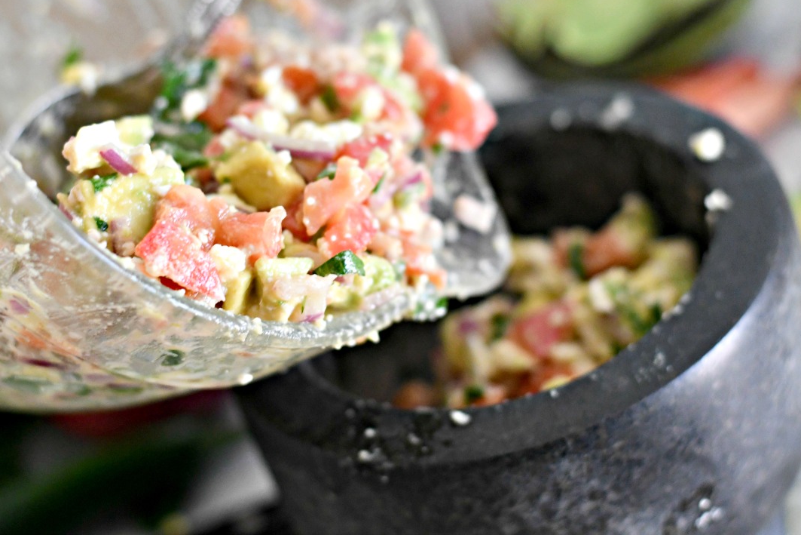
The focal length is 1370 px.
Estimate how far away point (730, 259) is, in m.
0.35
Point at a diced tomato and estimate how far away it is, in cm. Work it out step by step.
Pixel: (180, 259)
Edge pixels: (148, 233), (224, 294)
Apparent size = sqrt((224 - 148)**2 + (294 - 233)**2) = 97 px
Real size ~ 2.1 cm
Depth = focal length * real size / apparent size = 1370 * 2.1 / 97 = 29.7 cm
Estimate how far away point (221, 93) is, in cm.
36.5
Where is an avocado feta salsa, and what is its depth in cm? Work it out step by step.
Pixel: (279, 172)
Edge pixels: (66, 212), (493, 125)
Apparent size = sqrt((493 - 66)**2 + (212 - 125)**2) = 436 px
Real size ~ 10.5 cm
Depth = focal length * real size / apparent size = 1370 * 10.5 / 436 = 33.0 cm
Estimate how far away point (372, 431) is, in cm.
33.7
